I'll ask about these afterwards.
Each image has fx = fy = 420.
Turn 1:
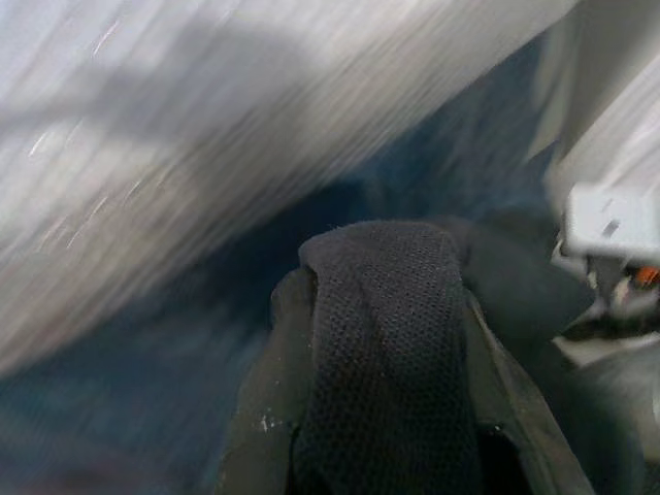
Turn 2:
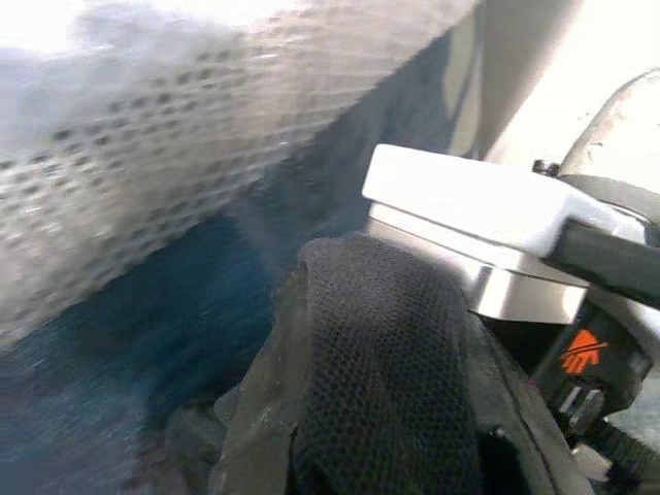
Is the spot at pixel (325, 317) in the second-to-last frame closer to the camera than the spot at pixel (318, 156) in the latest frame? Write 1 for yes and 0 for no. 1
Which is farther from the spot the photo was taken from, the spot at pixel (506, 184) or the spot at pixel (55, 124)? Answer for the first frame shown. the spot at pixel (506, 184)
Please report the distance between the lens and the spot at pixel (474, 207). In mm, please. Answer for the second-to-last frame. approx. 369 millimeters
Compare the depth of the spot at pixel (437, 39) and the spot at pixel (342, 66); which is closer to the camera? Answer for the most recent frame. the spot at pixel (342, 66)
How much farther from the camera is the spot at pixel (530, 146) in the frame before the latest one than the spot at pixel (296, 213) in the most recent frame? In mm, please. 148 millimeters
